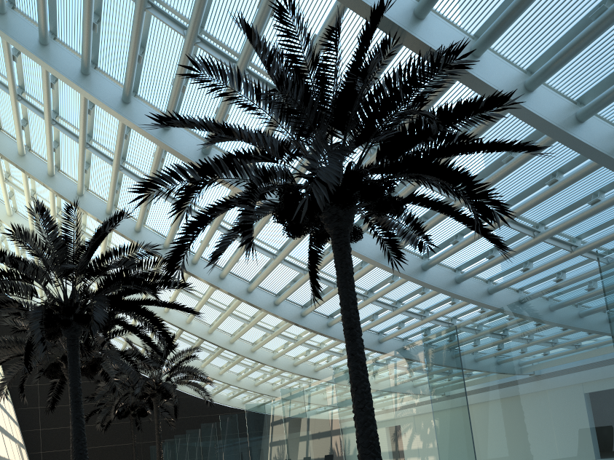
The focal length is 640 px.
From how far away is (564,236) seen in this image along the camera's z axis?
13.4 m

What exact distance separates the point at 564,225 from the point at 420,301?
547cm

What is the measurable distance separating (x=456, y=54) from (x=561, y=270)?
930cm

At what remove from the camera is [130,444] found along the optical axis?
34.4 m

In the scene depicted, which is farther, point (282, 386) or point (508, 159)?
point (282, 386)

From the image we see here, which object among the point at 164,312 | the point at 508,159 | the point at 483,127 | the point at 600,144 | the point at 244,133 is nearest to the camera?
the point at 244,133

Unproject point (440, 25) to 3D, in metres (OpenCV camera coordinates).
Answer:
(1.86, -2.78, 9.57)

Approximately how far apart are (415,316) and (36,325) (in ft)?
36.3

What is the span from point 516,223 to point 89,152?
1128 centimetres

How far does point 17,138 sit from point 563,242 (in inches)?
571

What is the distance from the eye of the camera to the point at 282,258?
1725cm

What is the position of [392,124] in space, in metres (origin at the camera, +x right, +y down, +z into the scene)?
(0.99, -1.18, 7.67)

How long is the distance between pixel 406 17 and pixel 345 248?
334 cm

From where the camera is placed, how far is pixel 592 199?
1193cm

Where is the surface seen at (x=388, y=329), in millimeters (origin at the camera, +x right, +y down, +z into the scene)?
(2718, 3271, 20916)

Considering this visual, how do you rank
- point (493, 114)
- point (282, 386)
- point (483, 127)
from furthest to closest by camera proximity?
point (282, 386), point (483, 127), point (493, 114)

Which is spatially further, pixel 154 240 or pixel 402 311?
pixel 154 240

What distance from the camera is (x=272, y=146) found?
27.1ft

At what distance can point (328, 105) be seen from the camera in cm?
845

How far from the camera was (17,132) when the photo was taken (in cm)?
1808

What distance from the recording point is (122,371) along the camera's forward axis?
23.8m

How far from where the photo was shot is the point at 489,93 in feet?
31.7

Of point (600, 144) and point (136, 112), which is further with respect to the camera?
point (136, 112)
